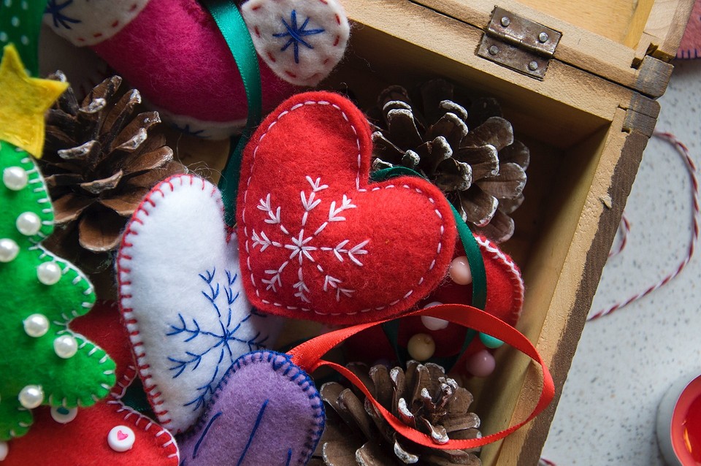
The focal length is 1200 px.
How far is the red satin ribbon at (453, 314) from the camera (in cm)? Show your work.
Endpoints: (288, 352), (553, 396)
Physical size ≈ 8.6 cm
Apparent size = sqrt((553 - 288)^2 + (396 - 352)^2) = 269 px
Depth = focal length * physical size / apparent size = 1200 * 8.6 / 269 = 38.4 cm
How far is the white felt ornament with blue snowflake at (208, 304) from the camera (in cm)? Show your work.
Endpoints: (194, 175), (171, 432)
Physical size ≈ 8.0 cm
Apparent size = sqrt((194 - 171)^2 + (432 - 175)^2) = 258 px
Depth = focal length * physical size / apparent size = 1200 * 8.0 / 258 = 37.2 cm
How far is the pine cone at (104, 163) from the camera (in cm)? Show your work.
Endpoints: (155, 111), (47, 246)
Physical size ≈ 5.4 cm
Apparent size = sqrt((155 - 47)^2 + (246 - 111)^2) = 173 px
Depth = focal length * physical size / apparent size = 1200 * 5.4 / 173 = 37.5 cm
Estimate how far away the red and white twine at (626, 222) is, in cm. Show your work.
Endpoints: (658, 130), (594, 321)
Physical size ≈ 8.1 cm
Apparent size = sqrt((658 - 594)^2 + (321 - 130)^2) = 201 px
Depth = focal length * physical size / apparent size = 1200 * 8.1 / 201 = 48.4 cm
